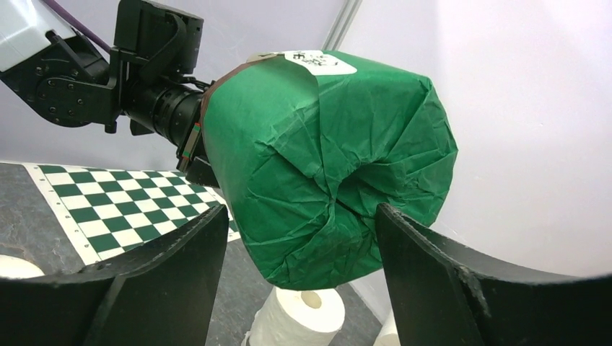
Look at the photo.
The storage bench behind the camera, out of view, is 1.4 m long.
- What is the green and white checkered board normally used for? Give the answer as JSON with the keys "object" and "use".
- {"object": "checkered board", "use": "calibrating cameras"}
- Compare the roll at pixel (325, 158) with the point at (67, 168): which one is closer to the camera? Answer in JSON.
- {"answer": "roll at pixel (325, 158)"}
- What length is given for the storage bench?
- 1.4 m
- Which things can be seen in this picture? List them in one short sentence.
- There is a green wrapped roll, a black and white robot arm, black gripper fingers, white rolls, a checkered board, a grey floor and pale walls.
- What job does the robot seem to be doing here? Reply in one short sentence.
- Robot arms seem to be handling or passing a large wrapped item above the floor.
